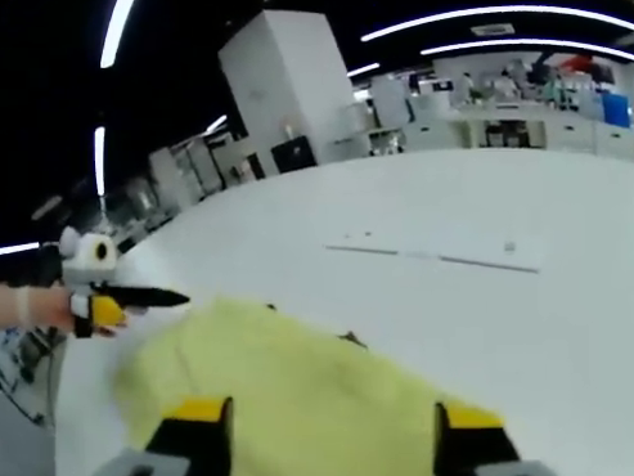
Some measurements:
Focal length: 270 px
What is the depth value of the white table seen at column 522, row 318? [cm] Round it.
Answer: 17 cm
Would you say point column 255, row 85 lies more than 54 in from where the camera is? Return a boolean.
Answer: True
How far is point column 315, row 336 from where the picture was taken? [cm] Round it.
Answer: 24 cm
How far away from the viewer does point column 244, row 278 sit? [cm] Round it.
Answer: 41 cm
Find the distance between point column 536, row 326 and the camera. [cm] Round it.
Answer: 15 cm
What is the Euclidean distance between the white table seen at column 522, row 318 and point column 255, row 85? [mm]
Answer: 3237 mm
